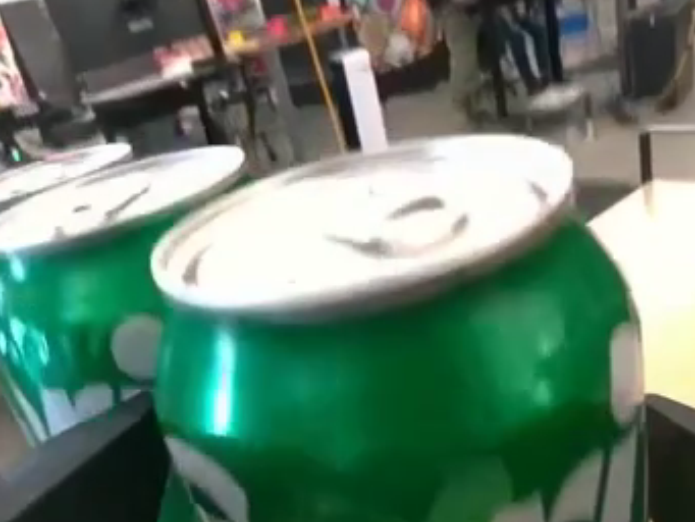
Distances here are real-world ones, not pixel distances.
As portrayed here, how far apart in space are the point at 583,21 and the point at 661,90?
98.7cm

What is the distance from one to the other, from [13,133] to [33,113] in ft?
0.412

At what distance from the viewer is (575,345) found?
0.076 meters

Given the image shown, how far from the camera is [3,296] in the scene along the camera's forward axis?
0.119 metres

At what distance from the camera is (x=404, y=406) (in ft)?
0.231

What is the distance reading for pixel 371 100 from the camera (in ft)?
8.665

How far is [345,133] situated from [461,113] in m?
2.358

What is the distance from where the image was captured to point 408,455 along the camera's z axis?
0.230ft

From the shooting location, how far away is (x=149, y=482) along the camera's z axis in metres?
0.093

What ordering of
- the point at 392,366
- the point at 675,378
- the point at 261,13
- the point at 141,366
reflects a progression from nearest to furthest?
1. the point at 392,366
2. the point at 141,366
3. the point at 675,378
4. the point at 261,13

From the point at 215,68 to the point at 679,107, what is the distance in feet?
8.738

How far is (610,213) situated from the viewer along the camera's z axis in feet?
1.256

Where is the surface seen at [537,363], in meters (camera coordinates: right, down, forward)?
(0.021, 0.012, 0.073)

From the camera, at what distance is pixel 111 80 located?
2916 millimetres

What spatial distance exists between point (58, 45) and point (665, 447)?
118.60 inches

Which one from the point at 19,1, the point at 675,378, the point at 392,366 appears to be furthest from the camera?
the point at 19,1

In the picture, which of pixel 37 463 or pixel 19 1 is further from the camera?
pixel 19 1

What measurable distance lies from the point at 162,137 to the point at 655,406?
11.999 feet

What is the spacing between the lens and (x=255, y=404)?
74 mm

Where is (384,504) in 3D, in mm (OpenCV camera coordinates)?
(4, 27, 71)

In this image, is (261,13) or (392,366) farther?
(261,13)

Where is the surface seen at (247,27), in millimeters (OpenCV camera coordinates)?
(-644, -1490, 4326)

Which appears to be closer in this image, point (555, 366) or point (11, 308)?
point (555, 366)
